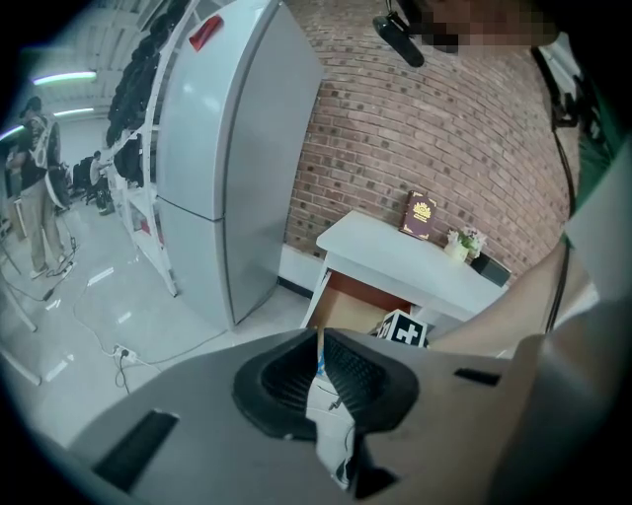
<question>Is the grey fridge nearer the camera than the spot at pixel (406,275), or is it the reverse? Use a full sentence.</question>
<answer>In this photo, of the grey fridge and the spot at pixel (406,275), the one closer to the camera is the spot at pixel (406,275).</answer>
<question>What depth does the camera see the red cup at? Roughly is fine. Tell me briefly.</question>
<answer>This photo doesn't show any red cup.</answer>
